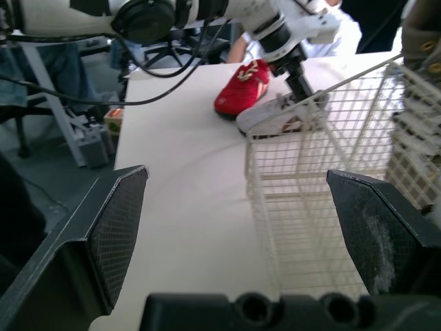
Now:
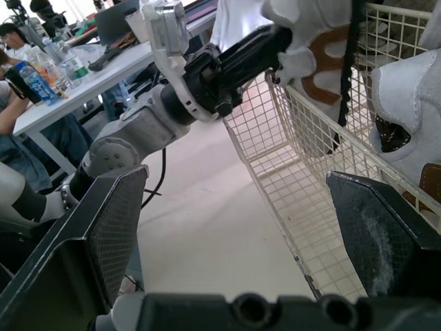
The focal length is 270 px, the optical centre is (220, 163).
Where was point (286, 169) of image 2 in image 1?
[284, 201]
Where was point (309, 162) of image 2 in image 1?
[309, 204]
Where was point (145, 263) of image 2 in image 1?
hidden
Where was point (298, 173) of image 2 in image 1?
[294, 210]
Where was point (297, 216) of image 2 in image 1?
[281, 253]
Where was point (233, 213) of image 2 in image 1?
[219, 224]
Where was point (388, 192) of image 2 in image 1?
on the gripper
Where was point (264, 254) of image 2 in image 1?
[238, 278]
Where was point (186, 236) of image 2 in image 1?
[163, 228]
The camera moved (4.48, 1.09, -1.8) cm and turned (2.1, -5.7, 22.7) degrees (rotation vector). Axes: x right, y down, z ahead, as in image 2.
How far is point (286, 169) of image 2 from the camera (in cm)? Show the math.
In image 1: (284, 201)
Lens distortion: small
Without the rotation = (284, 201) rotated by (-2.1, 5.7, -22.7) degrees = (325, 178)
Shift in x = 325 - 286 = 39 px
Pixels from centre = 325 - 220 = 105 px
Depth = (focal length * move right - pixels from centre * move ahead) / shift = (270 * 4.48 - 105 * (-1.8)) / 39 = (1209.6 - (-189)) / 39 = 1398.6 / 39 = 35.9 cm
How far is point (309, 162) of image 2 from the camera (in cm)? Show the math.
In image 1: (309, 204)
Lens distortion: small
Without the rotation = (309, 204) rotated by (-2.1, 5.7, -22.7) degrees = (351, 171)
Shift in x = 351 - 309 = 42 px
Pixels from centre = 351 - 220 = 131 px
Depth = (focal length * move right - pixels from centre * move ahead) / shift = (270 * 4.48 - 131 * (-1.8)) / 42 = (1209.6 - (-235.8)) / 42 = 1445.4 / 42 = 34.4 cm
